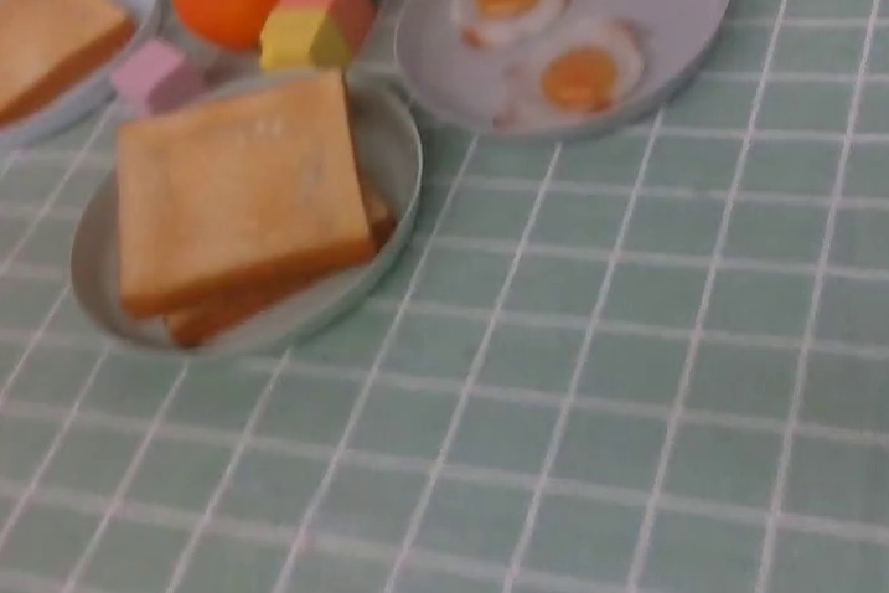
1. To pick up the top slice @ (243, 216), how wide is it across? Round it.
12 cm
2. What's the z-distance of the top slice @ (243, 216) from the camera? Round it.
53 cm
